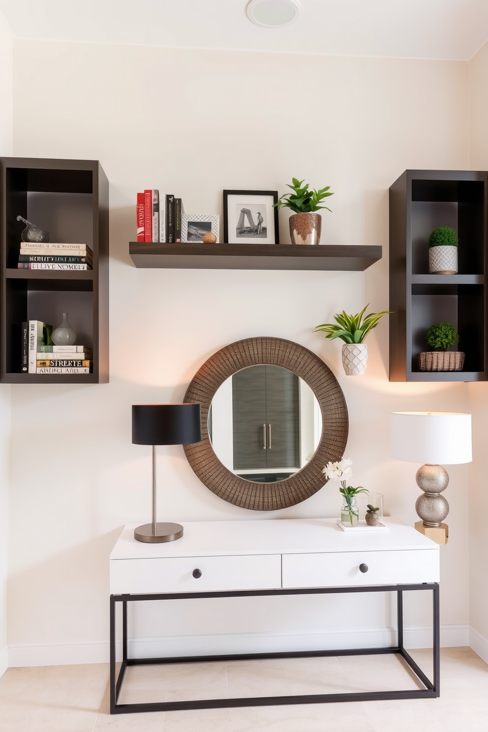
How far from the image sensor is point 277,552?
212 centimetres

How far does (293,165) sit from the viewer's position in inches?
102

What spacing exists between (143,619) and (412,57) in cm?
306

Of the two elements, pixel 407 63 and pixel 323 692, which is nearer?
pixel 323 692

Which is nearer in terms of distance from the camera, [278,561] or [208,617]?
[278,561]

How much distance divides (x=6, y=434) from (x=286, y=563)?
140 cm

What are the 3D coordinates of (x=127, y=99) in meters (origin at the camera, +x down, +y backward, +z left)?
(-1.28, -2.52, 0.56)

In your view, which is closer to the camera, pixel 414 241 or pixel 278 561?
pixel 278 561

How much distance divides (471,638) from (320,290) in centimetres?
189

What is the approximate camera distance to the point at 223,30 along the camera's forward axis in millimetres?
2406

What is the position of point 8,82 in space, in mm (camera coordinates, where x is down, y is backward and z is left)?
(-1315, -2424, 1093)

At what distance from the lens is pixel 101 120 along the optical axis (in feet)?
8.21

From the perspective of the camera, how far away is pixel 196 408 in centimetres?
224

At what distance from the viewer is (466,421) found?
2.22 m

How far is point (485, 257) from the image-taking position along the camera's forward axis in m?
2.47

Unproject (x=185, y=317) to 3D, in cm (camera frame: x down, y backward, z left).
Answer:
(-24, -253, 29)

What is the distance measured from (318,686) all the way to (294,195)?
2167mm

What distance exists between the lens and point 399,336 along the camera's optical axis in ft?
8.14

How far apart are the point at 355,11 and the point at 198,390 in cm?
182

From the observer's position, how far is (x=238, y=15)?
2.29 m

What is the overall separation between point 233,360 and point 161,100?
1.31m
